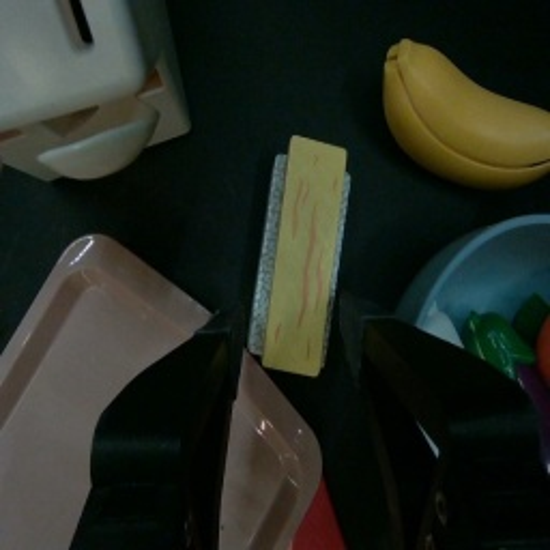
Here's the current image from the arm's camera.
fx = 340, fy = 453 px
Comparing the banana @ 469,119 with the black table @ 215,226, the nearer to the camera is the banana.
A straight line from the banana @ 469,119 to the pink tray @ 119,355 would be 176 millimetres long.
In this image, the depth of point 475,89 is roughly 143 millimetres.
